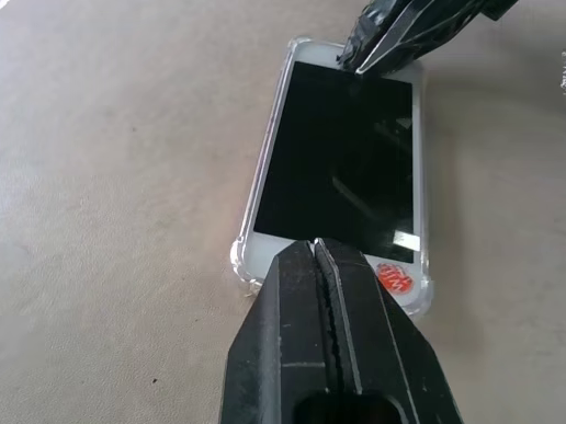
Find which of the small red sticker located at (395, 278) and the surface at (13, 4) lies farther from the camera.
=> The surface at (13, 4).
From the camera, how far is the surface at (179, 34)?
=> 20.5cm.
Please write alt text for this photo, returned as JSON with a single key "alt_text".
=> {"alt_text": "White phone with a dark screen in a clear case, lying on a plain surface near black gripper jaws"}
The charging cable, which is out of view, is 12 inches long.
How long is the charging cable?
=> 12 inches
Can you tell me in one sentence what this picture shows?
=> A white smartphone in a clear case lies on a plain beige-grey surface, with dark gripper jaws at the bottom and another dark object touching its top end.
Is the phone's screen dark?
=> Yes, it's dark.
the depth at the surface at (89, 323)?
=> 12.1cm.
Give an estimate of the distance between the small red sticker located at (395, 278) and the surface at (13, 4).
=> 21.8cm.
